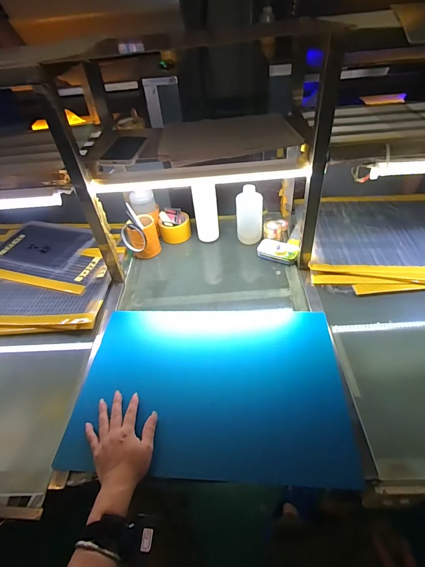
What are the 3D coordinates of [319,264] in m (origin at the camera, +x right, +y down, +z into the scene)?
(0.279, -0.050, 0.817)

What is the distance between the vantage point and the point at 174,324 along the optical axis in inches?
28.40

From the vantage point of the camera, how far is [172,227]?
94.7cm

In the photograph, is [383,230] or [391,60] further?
[391,60]

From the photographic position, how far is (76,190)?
66.6 centimetres

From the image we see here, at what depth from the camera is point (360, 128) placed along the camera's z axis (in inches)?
27.46

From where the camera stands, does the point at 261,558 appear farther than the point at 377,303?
Yes

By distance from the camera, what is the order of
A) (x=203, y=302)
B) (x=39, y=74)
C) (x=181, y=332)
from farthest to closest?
(x=203, y=302)
(x=181, y=332)
(x=39, y=74)

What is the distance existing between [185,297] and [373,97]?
1584 mm

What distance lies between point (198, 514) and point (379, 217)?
1049mm

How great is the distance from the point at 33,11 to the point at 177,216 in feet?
5.49

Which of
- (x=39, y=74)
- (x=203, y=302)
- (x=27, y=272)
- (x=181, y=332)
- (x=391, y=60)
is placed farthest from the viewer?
(x=391, y=60)

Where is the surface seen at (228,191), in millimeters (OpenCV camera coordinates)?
(44, -252, 861)

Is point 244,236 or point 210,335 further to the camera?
point 244,236

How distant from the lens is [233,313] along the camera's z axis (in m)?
0.75

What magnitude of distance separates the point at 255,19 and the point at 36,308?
81.92 inches

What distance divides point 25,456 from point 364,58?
6.588 ft

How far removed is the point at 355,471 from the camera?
0.50 metres

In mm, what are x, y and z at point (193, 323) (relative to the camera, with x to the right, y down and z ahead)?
(-44, 93, 731)

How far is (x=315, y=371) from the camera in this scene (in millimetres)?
629

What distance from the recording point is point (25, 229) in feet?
3.36

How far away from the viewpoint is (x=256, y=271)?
98.9 centimetres

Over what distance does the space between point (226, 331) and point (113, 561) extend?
0.43 metres
